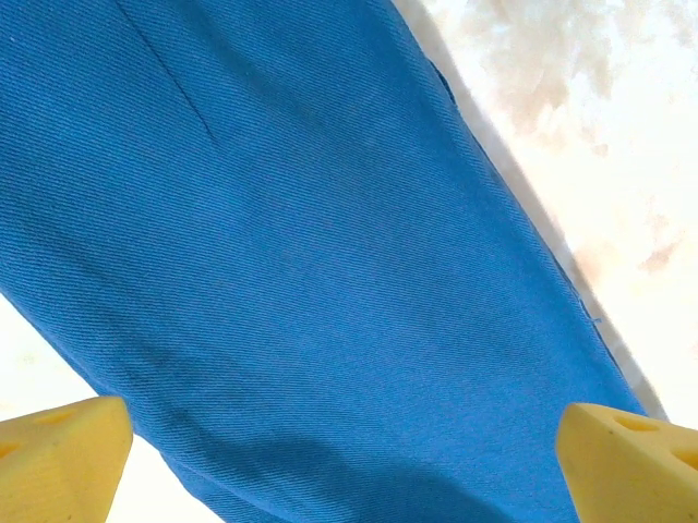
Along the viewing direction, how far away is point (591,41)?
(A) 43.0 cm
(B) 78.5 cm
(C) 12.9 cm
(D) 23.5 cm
D

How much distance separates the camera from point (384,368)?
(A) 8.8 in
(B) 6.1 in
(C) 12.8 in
A

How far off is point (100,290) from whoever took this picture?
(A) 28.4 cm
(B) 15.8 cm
B

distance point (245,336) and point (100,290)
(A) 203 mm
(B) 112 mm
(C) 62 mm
C

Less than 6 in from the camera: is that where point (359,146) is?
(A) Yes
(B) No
B

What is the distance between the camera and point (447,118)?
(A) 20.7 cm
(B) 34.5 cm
A

